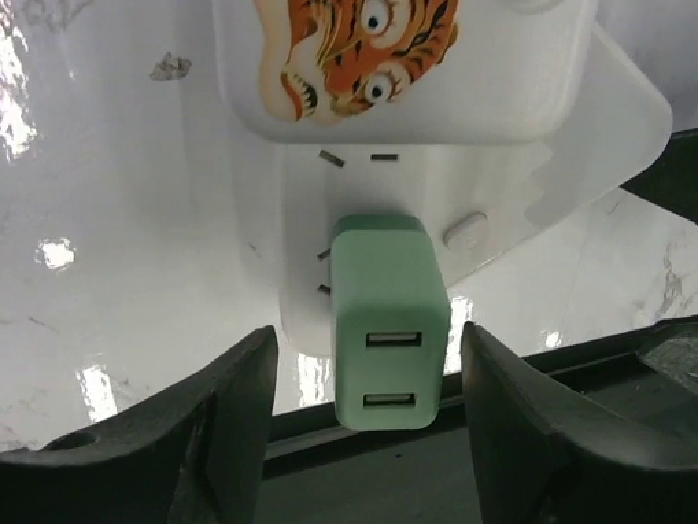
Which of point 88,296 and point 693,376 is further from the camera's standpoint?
point 88,296

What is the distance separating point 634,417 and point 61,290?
323 mm

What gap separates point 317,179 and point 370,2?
7.0 centimetres

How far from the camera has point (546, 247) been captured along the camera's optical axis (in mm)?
233

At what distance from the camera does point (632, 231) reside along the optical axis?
0.25m

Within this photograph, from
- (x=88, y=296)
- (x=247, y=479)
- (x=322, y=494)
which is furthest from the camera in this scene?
(x=322, y=494)

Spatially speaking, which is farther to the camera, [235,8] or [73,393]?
[73,393]

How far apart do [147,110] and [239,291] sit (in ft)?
0.22

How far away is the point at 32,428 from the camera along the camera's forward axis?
7.51 inches

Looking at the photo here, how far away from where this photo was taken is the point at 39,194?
155mm

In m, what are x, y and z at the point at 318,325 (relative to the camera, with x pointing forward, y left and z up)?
(0.176, 0.010, -0.021)

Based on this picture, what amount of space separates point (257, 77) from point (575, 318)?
8.96 inches

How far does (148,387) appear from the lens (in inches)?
7.82

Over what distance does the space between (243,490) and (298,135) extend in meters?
0.07

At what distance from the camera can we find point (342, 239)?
0.467ft

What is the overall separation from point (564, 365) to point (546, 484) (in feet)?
0.74

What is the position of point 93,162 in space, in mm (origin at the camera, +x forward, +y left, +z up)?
(156, 72, 28)

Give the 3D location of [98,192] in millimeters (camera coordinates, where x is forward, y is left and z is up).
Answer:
(160, 73, 20)

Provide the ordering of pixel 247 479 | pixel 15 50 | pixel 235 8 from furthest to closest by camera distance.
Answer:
pixel 15 50 → pixel 247 479 → pixel 235 8

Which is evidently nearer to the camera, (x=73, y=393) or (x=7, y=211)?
(x=7, y=211)

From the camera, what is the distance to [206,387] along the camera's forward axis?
0.329 feet

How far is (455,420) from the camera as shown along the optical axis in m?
0.27

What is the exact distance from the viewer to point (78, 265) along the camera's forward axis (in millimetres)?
168
